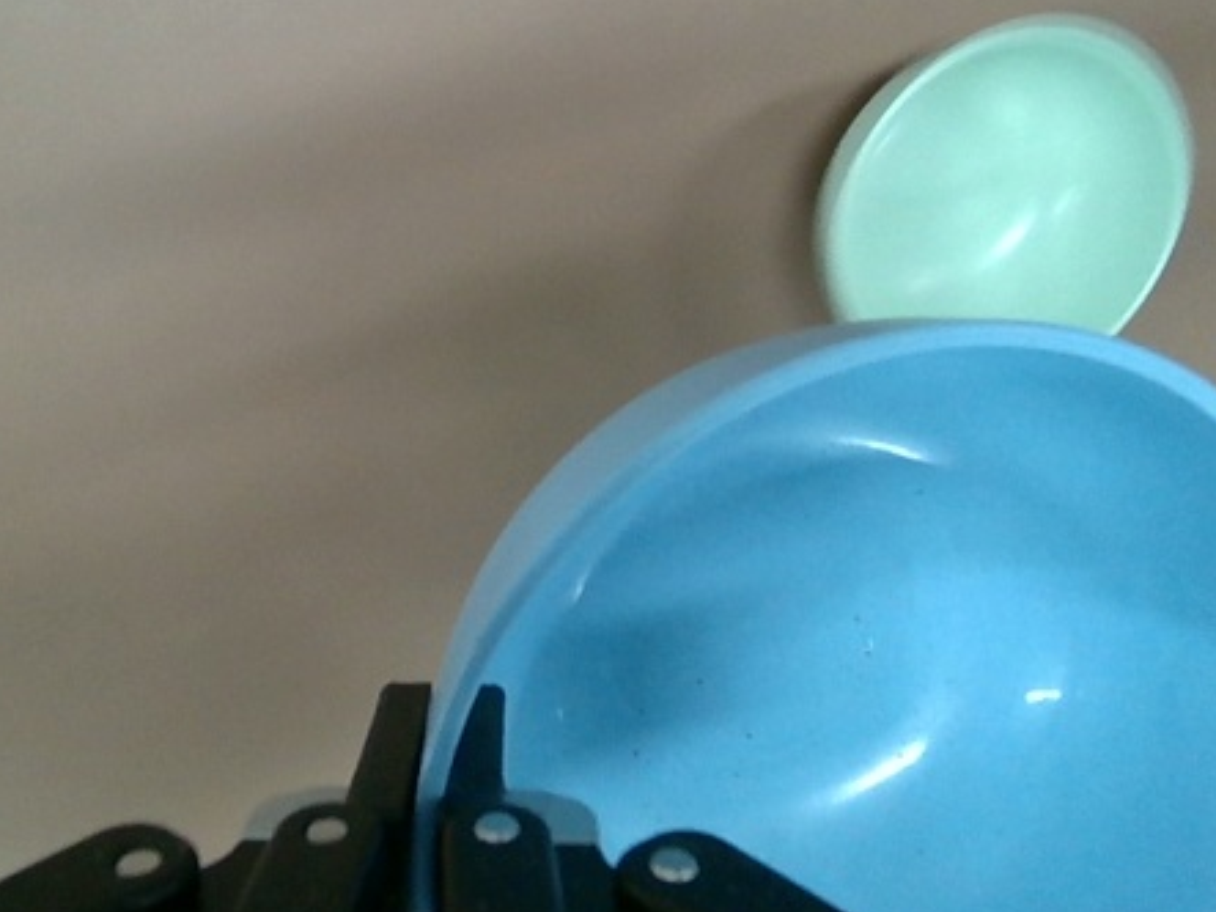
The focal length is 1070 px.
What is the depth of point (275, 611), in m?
0.436
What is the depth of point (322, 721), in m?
0.460
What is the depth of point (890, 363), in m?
0.158
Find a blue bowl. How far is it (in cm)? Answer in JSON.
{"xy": [956, 616], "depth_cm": 17.7}
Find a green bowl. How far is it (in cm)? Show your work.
Pixel: (1011, 182)
Edges: (832, 163), (1189, 178)
Size in pixels = sqrt((1189 - 832)**2 + (178 - 163)**2) = 357 px
Real size ~ 12.3 cm
Depth = focal length * real size / size in pixels = 1070 * 12.3 / 357 = 36.9 cm
